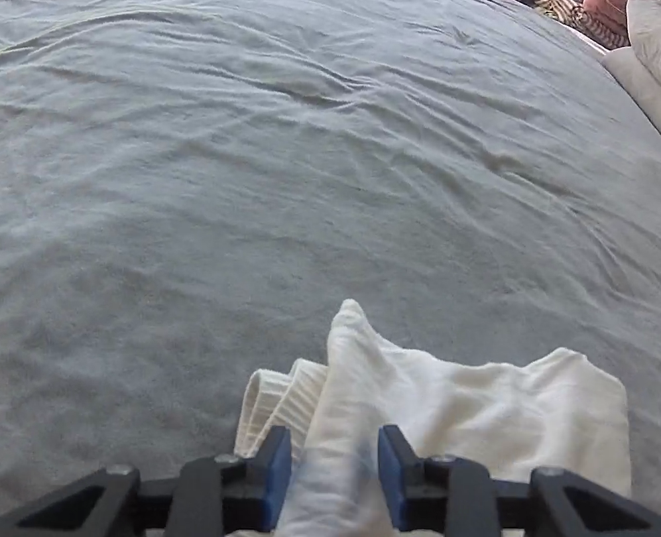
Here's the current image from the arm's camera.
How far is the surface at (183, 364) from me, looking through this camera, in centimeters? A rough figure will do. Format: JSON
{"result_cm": 20}
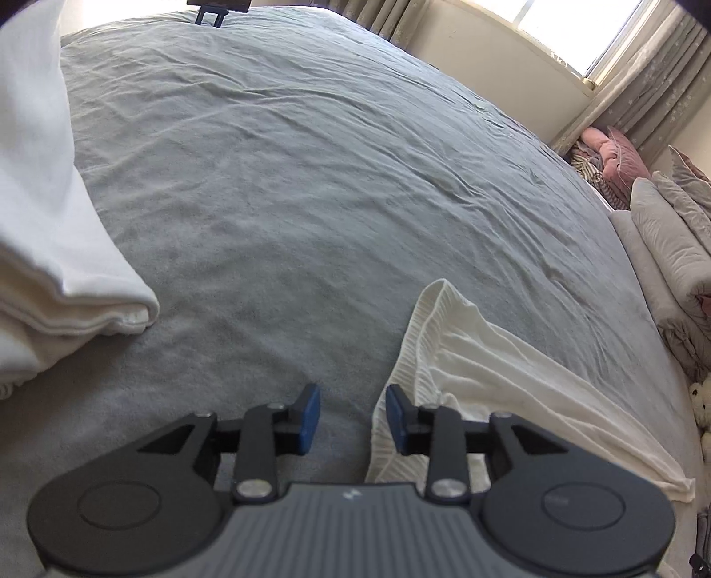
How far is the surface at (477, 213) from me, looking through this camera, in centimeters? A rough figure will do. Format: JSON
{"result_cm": 36}
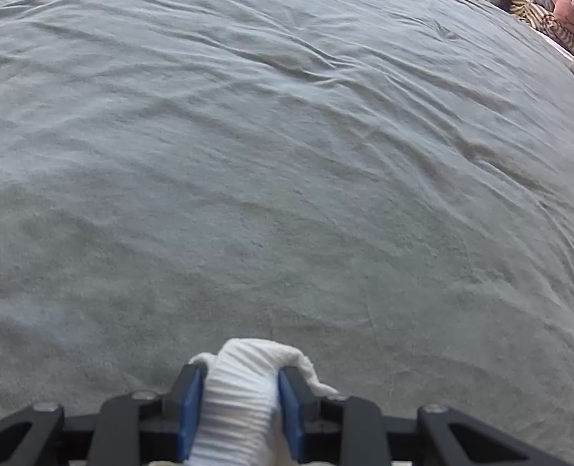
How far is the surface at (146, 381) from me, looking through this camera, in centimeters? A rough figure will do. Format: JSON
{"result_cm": 16}
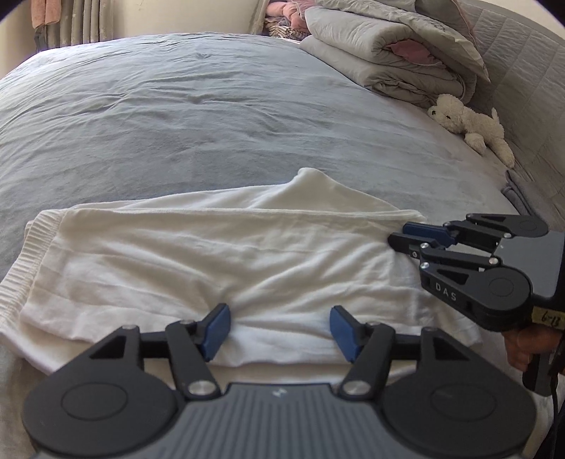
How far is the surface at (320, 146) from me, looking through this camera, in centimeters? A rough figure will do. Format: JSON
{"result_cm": 33}
